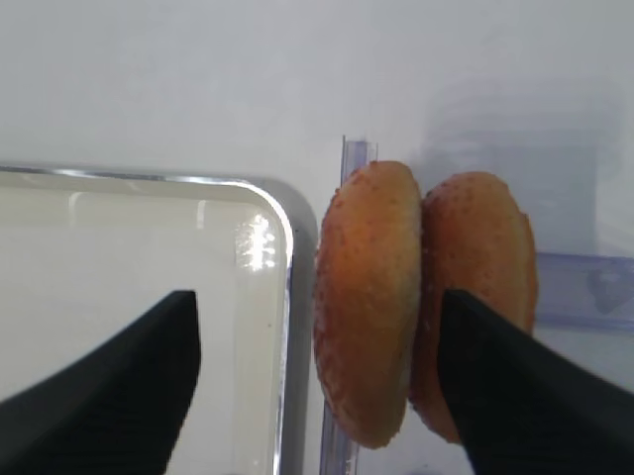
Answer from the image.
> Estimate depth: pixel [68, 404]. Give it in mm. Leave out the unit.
70
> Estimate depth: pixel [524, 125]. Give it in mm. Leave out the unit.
222
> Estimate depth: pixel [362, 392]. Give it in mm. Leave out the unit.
128
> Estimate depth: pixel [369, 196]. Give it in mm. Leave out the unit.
139
